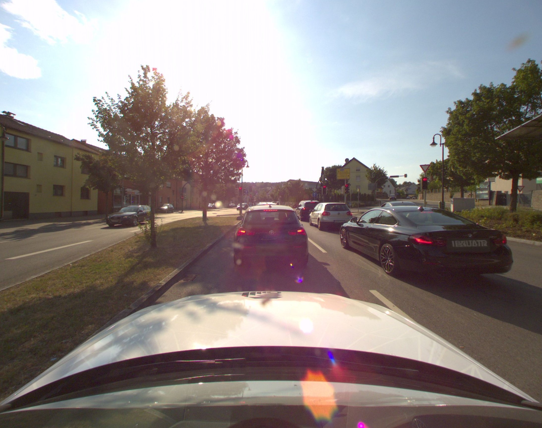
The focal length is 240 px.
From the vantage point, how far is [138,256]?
6098 mm

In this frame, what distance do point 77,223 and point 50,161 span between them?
7770 mm

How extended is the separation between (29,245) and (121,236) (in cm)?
306

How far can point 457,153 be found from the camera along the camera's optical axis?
46.9ft

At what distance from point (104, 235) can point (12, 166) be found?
1434 cm

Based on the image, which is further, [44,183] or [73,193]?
[73,193]

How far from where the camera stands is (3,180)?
16.6m

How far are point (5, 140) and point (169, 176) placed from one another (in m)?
18.3

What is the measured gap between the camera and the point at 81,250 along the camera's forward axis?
7550 millimetres

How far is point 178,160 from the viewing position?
7471 millimetres

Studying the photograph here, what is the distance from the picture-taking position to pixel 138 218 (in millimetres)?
16234

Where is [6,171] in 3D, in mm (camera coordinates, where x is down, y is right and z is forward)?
(-3183, -20310, 17223)

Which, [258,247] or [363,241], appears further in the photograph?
[363,241]

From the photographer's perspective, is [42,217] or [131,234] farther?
[42,217]

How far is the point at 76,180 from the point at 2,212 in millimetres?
7884

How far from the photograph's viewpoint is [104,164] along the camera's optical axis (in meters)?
22.3

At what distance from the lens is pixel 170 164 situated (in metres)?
6.77

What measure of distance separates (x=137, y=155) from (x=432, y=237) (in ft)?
23.5

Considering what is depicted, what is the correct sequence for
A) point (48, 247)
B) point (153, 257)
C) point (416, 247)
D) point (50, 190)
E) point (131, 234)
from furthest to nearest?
point (50, 190) → point (131, 234) → point (48, 247) → point (153, 257) → point (416, 247)

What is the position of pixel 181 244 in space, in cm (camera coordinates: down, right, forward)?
(99, -306, 803)

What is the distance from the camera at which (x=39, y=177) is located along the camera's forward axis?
64.5 ft

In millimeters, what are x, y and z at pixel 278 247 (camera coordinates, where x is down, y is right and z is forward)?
(690, 143, 5186)

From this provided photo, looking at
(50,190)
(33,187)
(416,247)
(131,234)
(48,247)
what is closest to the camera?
(416,247)
